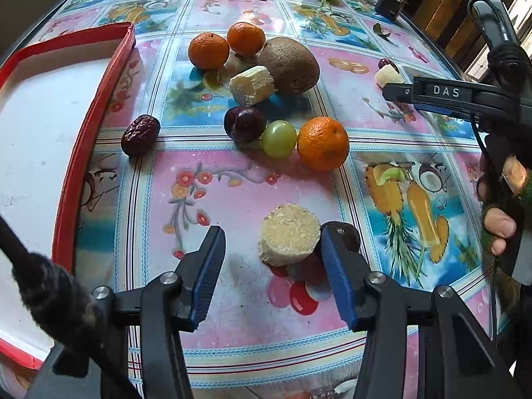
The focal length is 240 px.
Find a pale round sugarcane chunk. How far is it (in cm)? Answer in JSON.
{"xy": [289, 239], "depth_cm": 11.8}
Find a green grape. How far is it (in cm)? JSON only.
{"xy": [279, 139], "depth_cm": 15.4}
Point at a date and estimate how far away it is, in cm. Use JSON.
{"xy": [141, 140], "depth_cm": 13.8}
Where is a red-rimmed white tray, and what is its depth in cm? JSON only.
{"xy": [80, 147], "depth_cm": 11.1}
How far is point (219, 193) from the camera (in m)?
0.147
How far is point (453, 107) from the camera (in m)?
0.132
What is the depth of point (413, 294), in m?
0.064
